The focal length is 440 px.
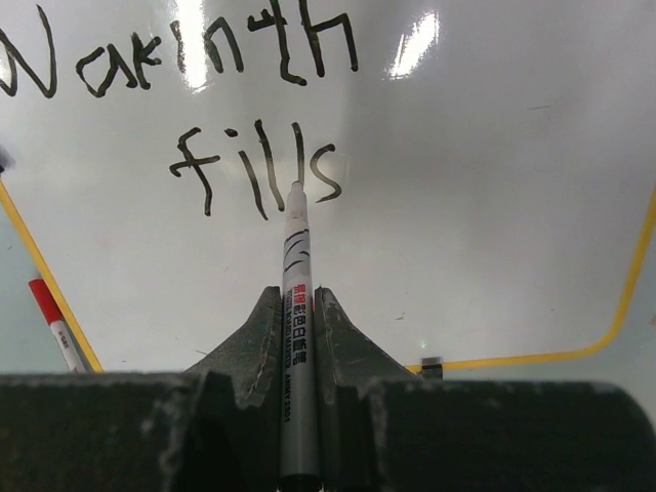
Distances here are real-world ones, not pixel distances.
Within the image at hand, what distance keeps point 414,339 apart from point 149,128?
20.4 cm

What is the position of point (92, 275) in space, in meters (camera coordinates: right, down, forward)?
(-0.144, 0.018, 0.261)

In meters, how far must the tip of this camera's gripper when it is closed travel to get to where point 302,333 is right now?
0.044

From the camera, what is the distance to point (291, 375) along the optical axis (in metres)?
0.077

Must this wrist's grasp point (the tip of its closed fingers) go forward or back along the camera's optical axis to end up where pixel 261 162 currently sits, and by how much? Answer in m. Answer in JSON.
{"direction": "forward", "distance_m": 0.078}

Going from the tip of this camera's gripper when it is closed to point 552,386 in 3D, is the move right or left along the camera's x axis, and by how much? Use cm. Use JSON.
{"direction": "right", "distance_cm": 2.7}

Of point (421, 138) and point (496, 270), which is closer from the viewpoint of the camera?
point (421, 138)

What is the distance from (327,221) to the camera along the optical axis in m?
0.246

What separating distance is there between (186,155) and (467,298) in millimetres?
185

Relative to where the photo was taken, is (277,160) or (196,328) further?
(196,328)

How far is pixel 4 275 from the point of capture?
0.362 metres

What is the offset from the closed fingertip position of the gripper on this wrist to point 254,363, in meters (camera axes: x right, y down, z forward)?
(-0.005, 0.004, -0.067)

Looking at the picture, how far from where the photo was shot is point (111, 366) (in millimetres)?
301

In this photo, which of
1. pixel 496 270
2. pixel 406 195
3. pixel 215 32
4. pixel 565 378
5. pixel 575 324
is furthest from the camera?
pixel 565 378

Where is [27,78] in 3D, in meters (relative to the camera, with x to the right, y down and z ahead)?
(-0.144, -0.080, 0.202)

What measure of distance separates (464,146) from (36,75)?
21.1 cm

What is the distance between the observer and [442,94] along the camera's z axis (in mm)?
212

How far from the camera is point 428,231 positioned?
0.821 ft

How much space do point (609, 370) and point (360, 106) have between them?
0.263 m

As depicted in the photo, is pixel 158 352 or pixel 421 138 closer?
pixel 421 138

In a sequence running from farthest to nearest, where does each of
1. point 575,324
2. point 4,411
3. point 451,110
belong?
point 575,324
point 451,110
point 4,411

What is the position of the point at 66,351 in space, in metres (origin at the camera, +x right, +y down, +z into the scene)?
(-0.207, 0.083, 0.335)

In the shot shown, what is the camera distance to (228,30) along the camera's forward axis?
0.638ft

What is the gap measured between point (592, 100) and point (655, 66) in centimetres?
2.7

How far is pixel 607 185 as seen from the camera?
0.779ft

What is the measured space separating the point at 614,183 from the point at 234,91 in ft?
0.658

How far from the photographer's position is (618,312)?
0.283m
